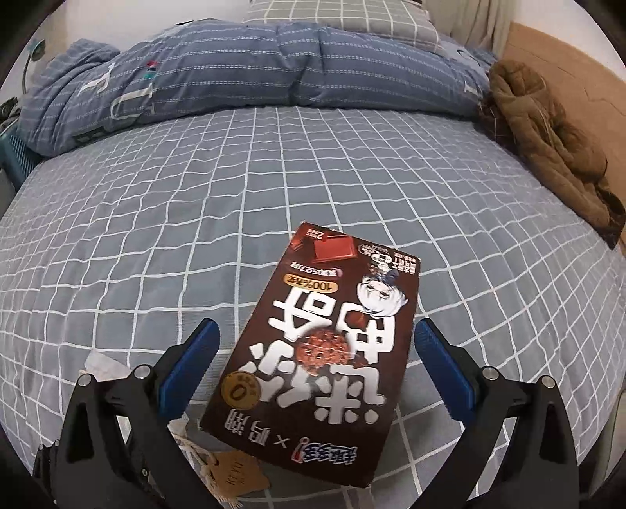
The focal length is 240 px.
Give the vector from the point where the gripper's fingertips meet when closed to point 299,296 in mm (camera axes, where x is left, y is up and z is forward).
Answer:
(12, 13, 5)

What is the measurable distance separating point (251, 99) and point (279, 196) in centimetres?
35.4

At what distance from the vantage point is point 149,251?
8.00 inches

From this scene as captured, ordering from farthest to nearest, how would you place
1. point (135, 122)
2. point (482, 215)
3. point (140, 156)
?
point (135, 122) > point (140, 156) > point (482, 215)

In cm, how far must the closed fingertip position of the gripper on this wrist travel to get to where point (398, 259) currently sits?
6.8

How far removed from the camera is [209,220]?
0.235 meters

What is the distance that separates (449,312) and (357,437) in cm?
14.0

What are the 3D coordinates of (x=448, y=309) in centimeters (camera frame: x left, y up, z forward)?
(-11.5, -4.7, 18.7)

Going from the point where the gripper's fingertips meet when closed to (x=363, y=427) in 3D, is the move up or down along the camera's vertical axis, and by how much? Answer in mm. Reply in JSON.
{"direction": "down", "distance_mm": 46}

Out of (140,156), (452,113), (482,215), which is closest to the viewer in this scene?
(482,215)

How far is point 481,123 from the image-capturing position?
570mm

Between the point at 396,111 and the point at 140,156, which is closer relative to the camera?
the point at 140,156

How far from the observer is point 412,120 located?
0.511 m

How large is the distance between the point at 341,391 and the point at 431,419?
9.1cm

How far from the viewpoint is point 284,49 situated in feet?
1.214

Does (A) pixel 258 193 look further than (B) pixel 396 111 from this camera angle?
No

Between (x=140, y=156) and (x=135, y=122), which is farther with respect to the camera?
(x=135, y=122)

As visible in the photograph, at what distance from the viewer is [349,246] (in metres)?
0.159

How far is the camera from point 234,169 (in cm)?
30.3

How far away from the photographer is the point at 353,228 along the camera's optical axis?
241 mm

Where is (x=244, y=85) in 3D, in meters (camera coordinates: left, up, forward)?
(0.160, 0.368, 0.410)

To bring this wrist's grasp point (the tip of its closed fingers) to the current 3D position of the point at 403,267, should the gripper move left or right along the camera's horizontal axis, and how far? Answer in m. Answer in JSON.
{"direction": "right", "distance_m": 0.055}

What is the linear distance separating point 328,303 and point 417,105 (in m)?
0.648

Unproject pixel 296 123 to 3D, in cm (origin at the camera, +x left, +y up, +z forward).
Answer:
(4.5, 26.3, 43.0)

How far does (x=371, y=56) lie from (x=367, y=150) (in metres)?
0.296

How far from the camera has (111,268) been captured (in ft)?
0.599

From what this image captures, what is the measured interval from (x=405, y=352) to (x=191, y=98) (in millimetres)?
598
